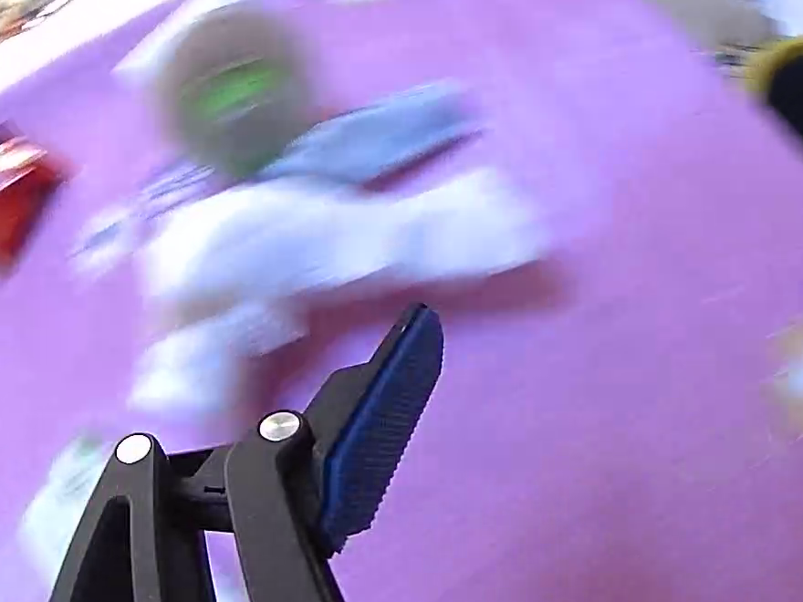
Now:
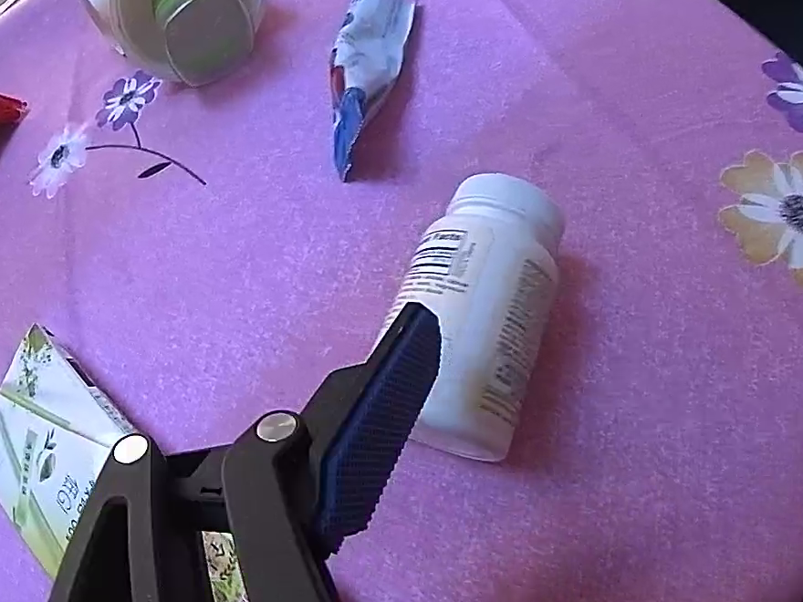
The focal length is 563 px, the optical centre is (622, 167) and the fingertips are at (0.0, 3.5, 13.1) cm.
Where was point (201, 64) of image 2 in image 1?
[248, 162]
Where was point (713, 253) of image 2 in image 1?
[749, 417]
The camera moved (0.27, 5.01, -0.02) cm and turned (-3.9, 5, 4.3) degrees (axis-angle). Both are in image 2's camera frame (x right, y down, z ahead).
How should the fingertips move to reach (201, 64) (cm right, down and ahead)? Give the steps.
In image 1: (248, 162)
Lens distortion: too large to triangulate
Depth ~ 22.5 cm
Right of the camera ~ -21.6 cm
Down from the camera ~ -5.3 cm
Offset = (right, down, depth) - fingertips = (-21.6, -5.3, 22.5) - (0.0, 3.5, 13.1) = (-21.6, -8.8, 9.4) cm
Between the fingers? no
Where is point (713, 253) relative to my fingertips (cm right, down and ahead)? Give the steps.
In image 1: (749, 417)
Lens distortion: too large to triangulate
Depth ~ 21.9 cm
Right of the camera = (x - centre x) * depth / focal length = (713 - 622) * 21.9 / 563 = 3.5 cm
Down from the camera = (y - centre y) * depth / focal length = (253 - 167) * 21.9 / 563 = 3.3 cm
Offset = (right, down, depth) - fingertips = (3.5, 3.3, 21.9) - (0.0, 3.5, 13.1) = (3.5, -0.2, 8.8) cm
Between the fingers? no
